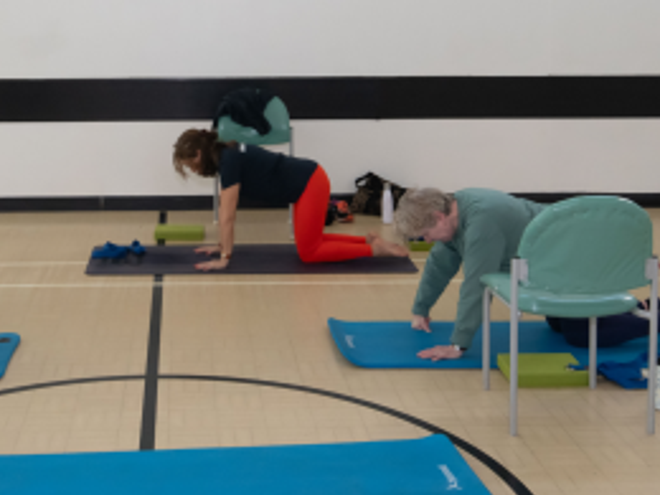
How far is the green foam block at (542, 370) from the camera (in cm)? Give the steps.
Opposite edges: (500, 370), (586, 370)
Actual size ≈ 30.8 cm
Size in the image = 586 − 500 = 86 px
Focal length ≈ 1220 px
Depth = focal length × actual size / size in the image = 1220 × 30.8 / 86 = 436.9 cm
